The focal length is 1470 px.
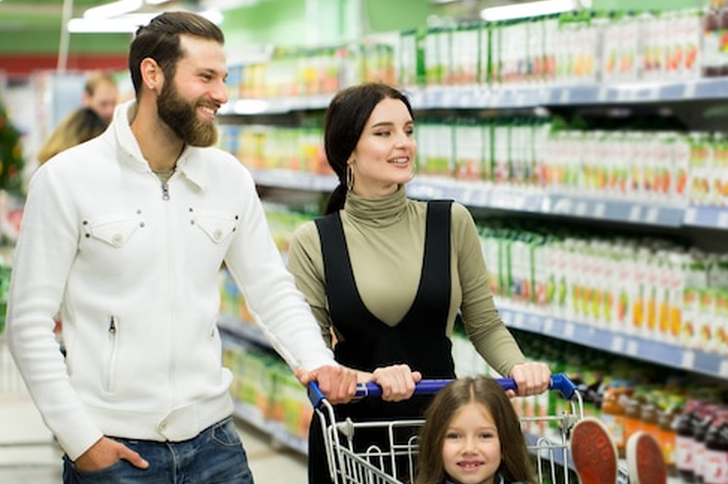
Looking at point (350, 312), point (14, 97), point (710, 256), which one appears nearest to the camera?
point (350, 312)

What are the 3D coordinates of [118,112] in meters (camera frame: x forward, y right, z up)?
(2.78, -0.46, 0.25)

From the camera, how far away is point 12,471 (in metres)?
7.28

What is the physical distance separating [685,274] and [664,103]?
1.26 meters

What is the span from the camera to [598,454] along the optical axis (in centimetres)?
222

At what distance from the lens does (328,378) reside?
9.34ft

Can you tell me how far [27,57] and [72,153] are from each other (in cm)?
2825

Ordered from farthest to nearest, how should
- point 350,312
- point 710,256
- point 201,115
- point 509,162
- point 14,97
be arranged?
1. point 14,97
2. point 509,162
3. point 710,256
4. point 350,312
5. point 201,115

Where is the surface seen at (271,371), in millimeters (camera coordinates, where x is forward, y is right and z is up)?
(7637, -482, -672)

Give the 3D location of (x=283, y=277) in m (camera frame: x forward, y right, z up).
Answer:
(2.97, -0.16, -0.07)

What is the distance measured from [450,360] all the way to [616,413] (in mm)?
1909

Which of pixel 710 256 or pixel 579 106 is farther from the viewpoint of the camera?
pixel 579 106

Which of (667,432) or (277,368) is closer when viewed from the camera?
(667,432)

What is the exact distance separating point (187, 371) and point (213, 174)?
1.27 feet

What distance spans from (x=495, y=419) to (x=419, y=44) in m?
3.68

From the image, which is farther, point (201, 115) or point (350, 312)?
point (350, 312)

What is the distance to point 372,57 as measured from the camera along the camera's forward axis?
22.7 ft

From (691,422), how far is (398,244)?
1800mm

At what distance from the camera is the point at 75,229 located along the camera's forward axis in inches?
104

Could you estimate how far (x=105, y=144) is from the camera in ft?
9.00

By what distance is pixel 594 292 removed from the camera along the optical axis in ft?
17.4

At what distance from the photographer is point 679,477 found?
16.1 ft

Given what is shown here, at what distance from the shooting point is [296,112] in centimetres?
906
